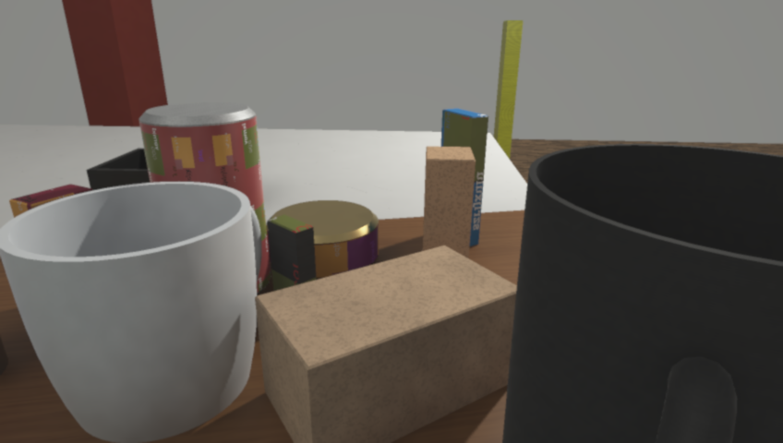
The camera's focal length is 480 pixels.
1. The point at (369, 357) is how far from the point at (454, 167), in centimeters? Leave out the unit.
16.4
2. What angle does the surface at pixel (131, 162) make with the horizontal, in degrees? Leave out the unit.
90
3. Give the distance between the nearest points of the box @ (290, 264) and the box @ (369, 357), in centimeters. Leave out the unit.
4.8
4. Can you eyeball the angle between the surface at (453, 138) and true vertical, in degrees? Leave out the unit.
0
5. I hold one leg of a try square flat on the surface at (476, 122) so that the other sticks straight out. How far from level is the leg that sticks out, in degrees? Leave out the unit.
2
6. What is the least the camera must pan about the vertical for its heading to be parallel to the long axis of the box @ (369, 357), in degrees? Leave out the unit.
57
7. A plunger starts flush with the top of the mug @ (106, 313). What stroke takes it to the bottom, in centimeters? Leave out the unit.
8.5
